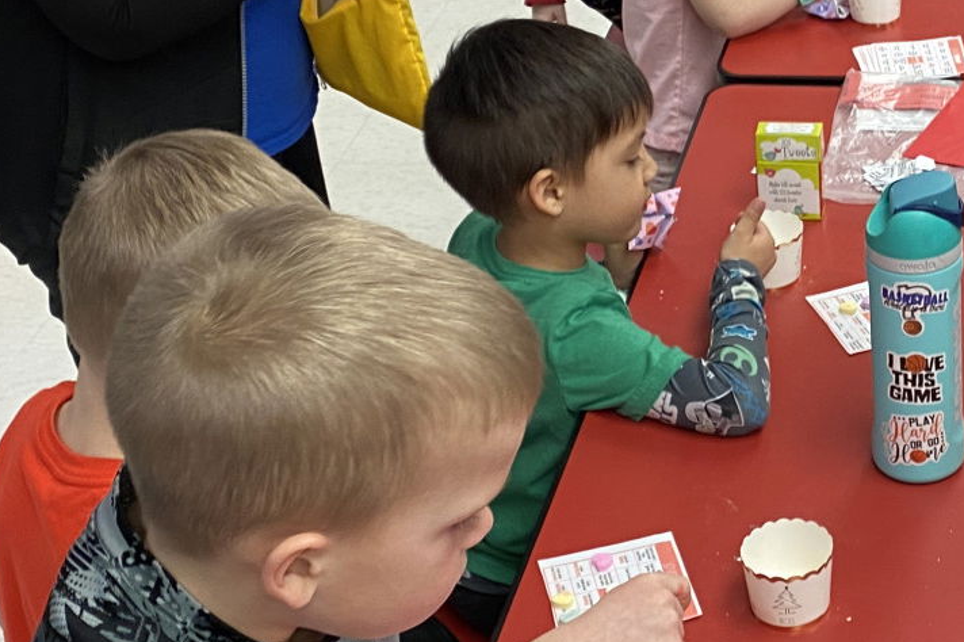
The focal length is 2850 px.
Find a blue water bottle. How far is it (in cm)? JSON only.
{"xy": [917, 324], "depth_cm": 212.1}
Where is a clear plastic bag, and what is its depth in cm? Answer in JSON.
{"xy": [903, 121], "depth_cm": 276.4}
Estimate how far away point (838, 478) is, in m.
2.23
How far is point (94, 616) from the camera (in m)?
1.69
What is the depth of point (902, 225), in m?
2.07
